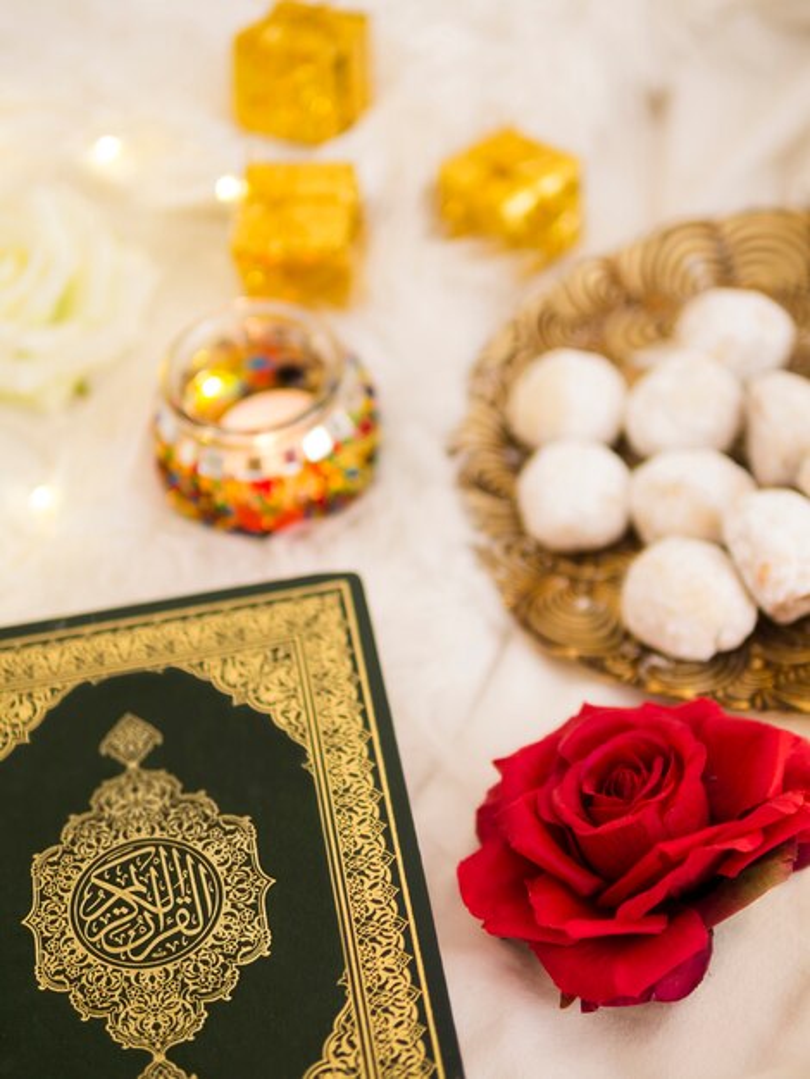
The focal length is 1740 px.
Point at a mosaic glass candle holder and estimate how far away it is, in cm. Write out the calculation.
Position in the image: (264, 419)
Opposite edges: (238, 302), (286, 526)
Apparent size = sqrt((286 - 238)^2 + (526 - 302)^2) = 229 px
Physical size ≈ 8.7 cm
Depth = focal length * physical size / apparent size = 1740 * 8.7 / 229 = 66.1 cm
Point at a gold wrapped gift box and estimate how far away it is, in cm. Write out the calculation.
Position in the image: (299, 231)
Opposite edges: (292, 300), (305, 162)
Apparent size = sqrt((305 - 292)^2 + (300 - 162)^2) = 139 px
Physical size ≈ 5.8 cm
Depth = focal length * physical size / apparent size = 1740 * 5.8 / 139 = 72.6 cm
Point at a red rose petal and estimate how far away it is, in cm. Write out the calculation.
Position in the image: (626, 960)
Opposite edges: (552, 976), (709, 945)
Apparent size = sqrt((709 - 552)^2 + (976 - 945)^2) = 160 px
Physical size ≈ 4.7 cm
Depth = focal length * physical size / apparent size = 1740 * 4.7 / 160 = 51.1 cm
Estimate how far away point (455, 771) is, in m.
0.607
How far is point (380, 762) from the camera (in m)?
0.570
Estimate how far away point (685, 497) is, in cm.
62.2
